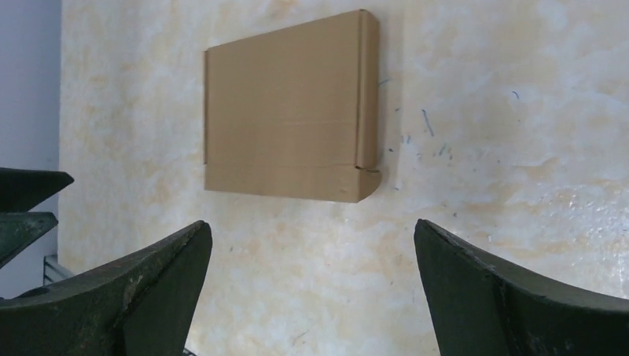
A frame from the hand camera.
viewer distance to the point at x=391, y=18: 0.295 meters.
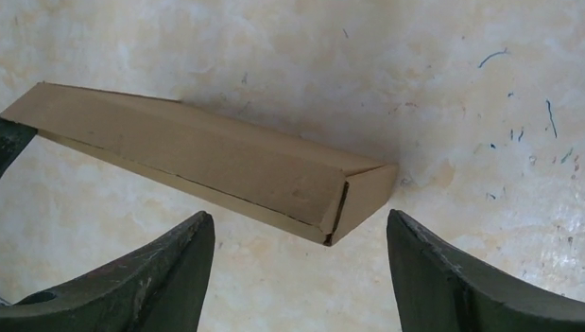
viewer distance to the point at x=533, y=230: 0.262 meters.
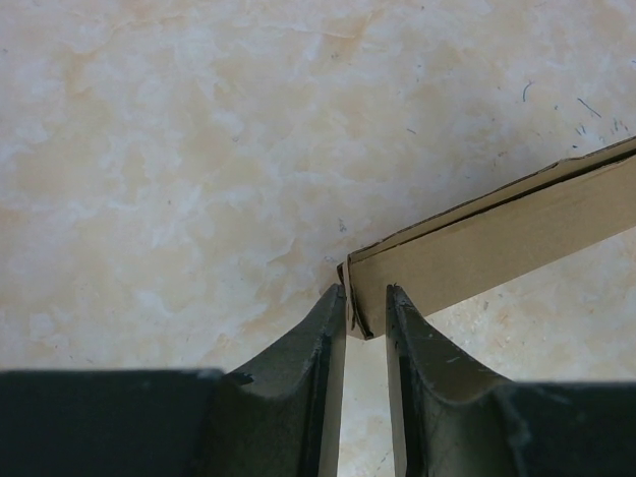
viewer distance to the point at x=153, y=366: 0.289 meters.
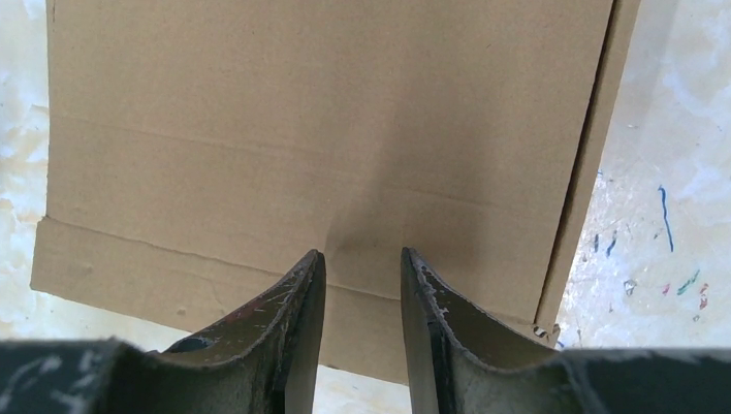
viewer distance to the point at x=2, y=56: 0.218 meters.
